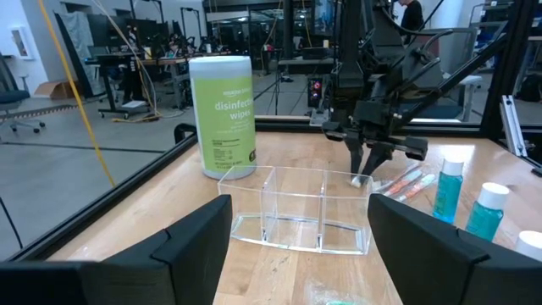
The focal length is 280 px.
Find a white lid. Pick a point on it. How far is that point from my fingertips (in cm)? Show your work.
Where the fingertips would meet: pixel (298, 203), depth ≈ 11.0 cm
White lid: pixel (494, 194), depth ≈ 26.3 cm
Ahead = object depth − fingertip depth = 26.3 − 11.0 = 15.3 cm
Right of the fingertips ≈ 20.4 cm
Down from the fingertips ≈ 1.9 cm
Straight-line distance = √(ahead² + right² + down²) = √(15.3² + 20.4² + 1.9²) = 25.6 cm
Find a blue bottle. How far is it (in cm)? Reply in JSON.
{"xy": [486, 216], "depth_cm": 27.5}
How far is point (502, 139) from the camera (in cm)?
63.8
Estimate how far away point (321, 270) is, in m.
0.313
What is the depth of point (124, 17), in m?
3.603
